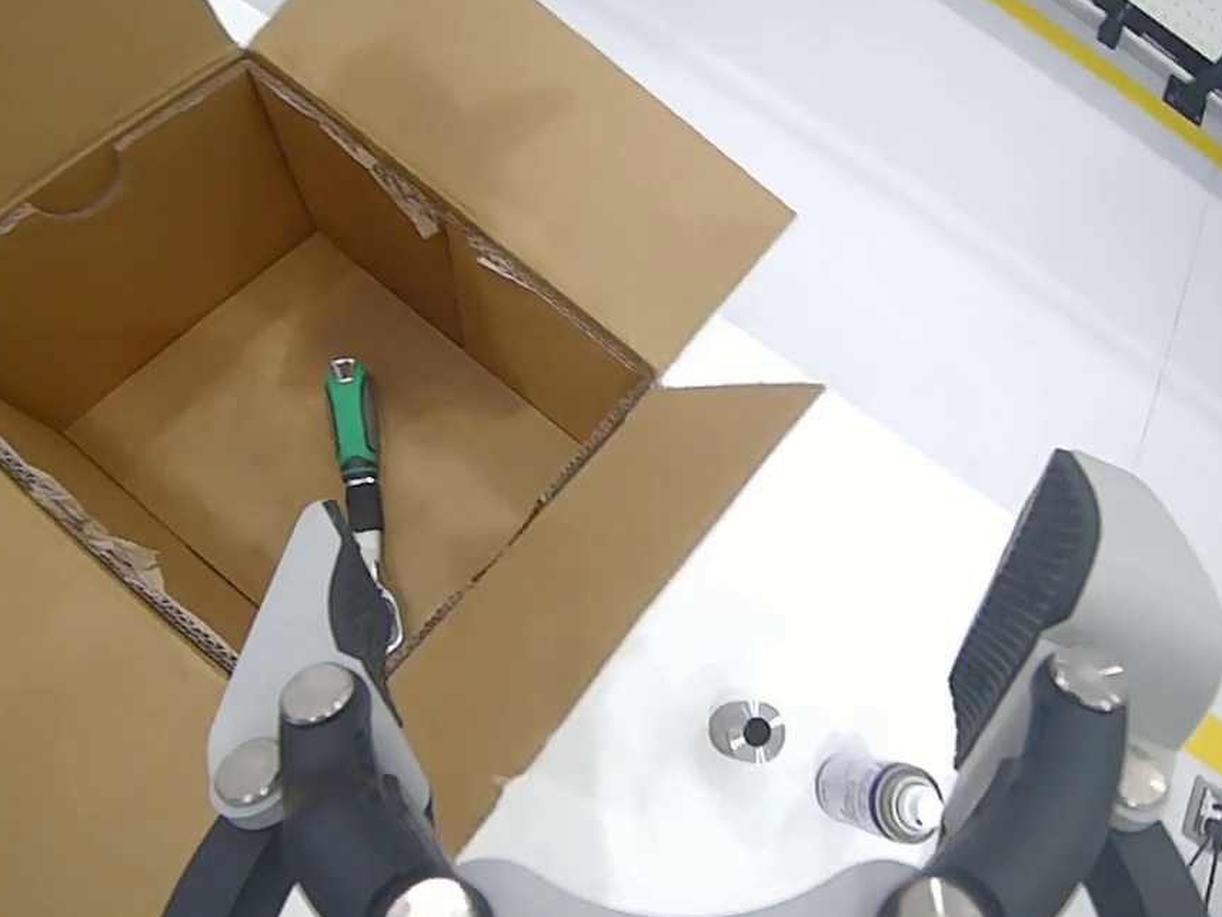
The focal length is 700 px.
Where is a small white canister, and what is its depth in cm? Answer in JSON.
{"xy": [875, 789], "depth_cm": 40.8}
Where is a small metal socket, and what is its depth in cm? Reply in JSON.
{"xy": [754, 732], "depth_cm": 42.9}
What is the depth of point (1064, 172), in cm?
173.0
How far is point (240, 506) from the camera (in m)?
0.444
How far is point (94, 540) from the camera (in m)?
0.299
